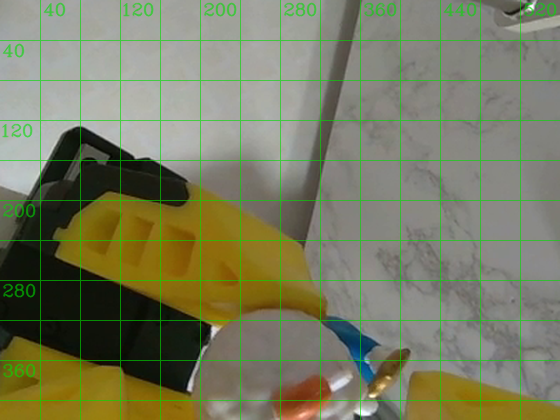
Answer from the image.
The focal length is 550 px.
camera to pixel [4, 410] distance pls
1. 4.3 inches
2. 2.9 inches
2. 2.9 inches
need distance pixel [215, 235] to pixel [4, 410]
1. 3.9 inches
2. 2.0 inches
2. 2.0 inches
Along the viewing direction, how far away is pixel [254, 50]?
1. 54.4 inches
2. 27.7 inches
2. 27.7 inches
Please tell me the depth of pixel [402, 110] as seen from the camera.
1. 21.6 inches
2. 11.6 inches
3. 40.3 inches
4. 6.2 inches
1. 21.6 inches
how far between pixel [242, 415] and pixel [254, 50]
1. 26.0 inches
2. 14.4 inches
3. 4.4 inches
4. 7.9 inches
1. 26.0 inches
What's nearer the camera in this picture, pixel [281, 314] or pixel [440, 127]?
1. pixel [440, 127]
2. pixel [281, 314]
2. pixel [281, 314]
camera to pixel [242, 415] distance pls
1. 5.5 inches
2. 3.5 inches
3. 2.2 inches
2. 3.5 inches
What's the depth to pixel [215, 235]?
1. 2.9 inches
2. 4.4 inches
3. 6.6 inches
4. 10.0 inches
2. 4.4 inches
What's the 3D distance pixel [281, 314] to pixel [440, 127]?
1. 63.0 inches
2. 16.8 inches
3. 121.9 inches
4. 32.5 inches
2. 16.8 inches
